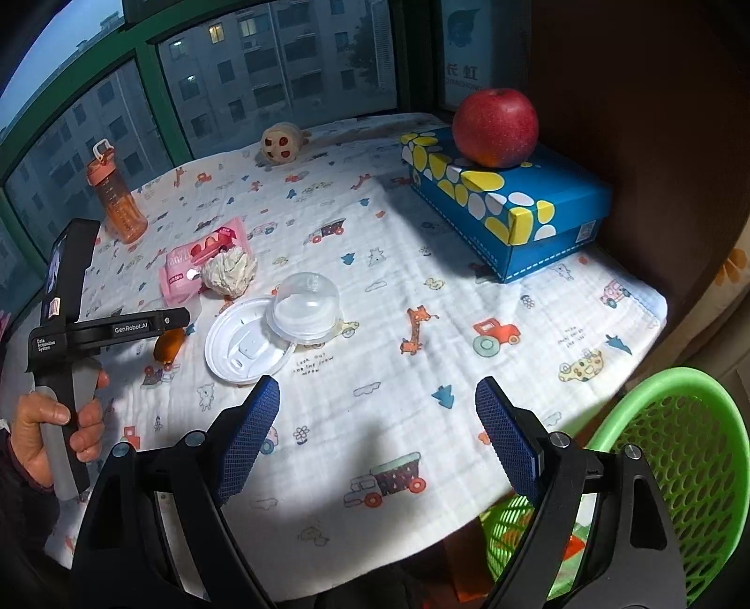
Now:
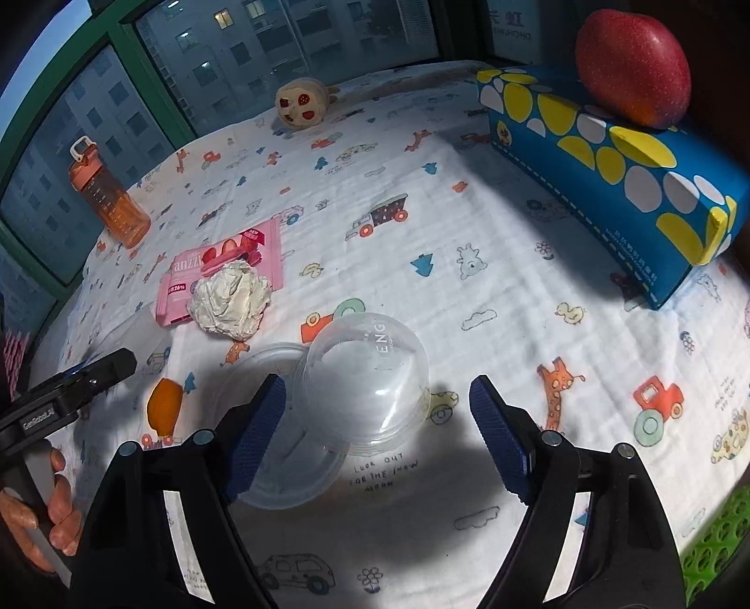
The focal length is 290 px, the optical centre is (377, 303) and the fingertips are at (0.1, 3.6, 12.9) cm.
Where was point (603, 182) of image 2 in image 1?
[459, 206]
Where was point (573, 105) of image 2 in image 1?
[448, 159]
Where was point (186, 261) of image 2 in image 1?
[178, 256]
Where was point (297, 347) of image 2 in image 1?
[268, 297]
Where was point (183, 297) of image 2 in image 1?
[182, 283]
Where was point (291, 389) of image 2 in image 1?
[263, 319]
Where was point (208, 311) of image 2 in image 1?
[220, 269]
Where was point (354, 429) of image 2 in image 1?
[297, 332]
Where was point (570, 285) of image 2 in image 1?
[437, 269]
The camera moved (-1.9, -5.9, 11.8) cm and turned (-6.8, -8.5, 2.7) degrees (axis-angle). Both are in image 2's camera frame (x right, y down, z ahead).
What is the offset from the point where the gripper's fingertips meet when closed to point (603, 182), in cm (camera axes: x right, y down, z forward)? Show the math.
Same point in image 1: (459, 206)
Lens distortion: too large to triangulate
Estimated depth ~ 12.1 cm
Right of the camera ~ 13.4 cm
Down from the camera ~ -7.1 cm
Offset = (right, down, depth) - fingertips = (13.4, -7.1, 12.1) - (0.1, 3.6, 12.9) = (13.3, -10.7, -0.8) cm
If I closed now, would that point be between the fingertips? no
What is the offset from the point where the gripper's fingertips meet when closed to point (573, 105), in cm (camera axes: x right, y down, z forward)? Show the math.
Same point in image 1: (448, 159)
Lens distortion: too large to triangulate
Estimated depth ~ 11.4 cm
Right of the camera ~ 12.0 cm
Down from the camera ~ -12.1 cm
Offset = (right, down, depth) - fingertips = (12.0, -12.1, 11.4) - (0.1, 3.6, 12.9) = (11.9, -15.7, -1.5) cm
If I closed now, would that point be between the fingertips? no
